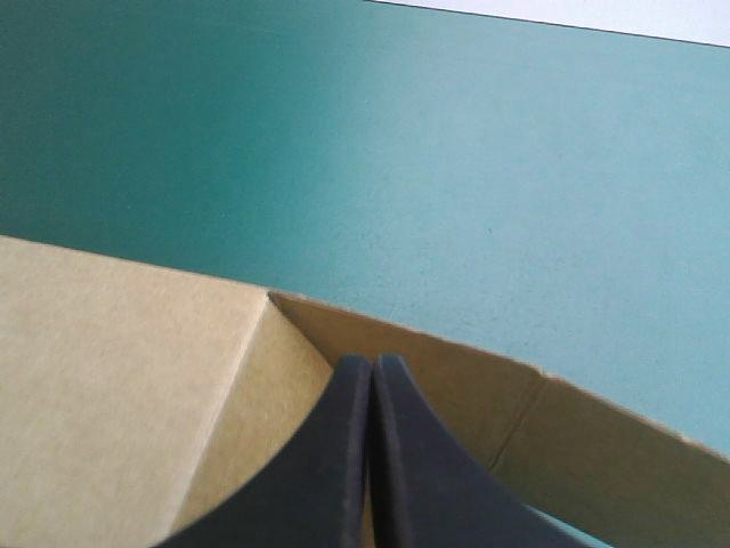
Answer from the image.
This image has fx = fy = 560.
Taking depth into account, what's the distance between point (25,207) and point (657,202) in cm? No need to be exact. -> 50
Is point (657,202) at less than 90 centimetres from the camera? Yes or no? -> Yes.
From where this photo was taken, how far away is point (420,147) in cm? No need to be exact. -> 46
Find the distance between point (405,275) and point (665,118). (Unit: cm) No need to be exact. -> 26
